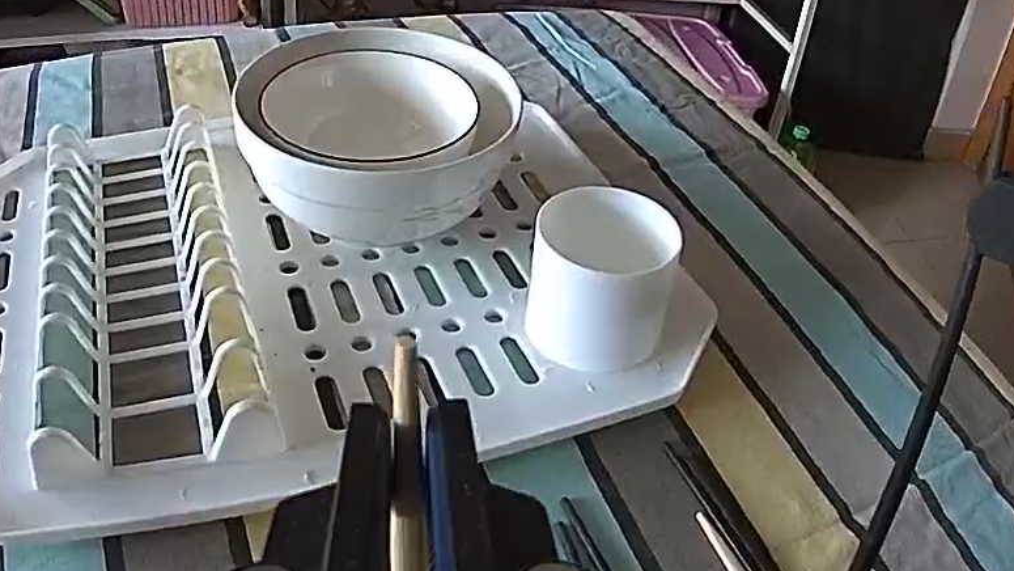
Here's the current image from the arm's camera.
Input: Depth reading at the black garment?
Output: I can't find the black garment in this picture.
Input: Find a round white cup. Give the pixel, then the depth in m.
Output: (x=602, y=280), 0.333 meters
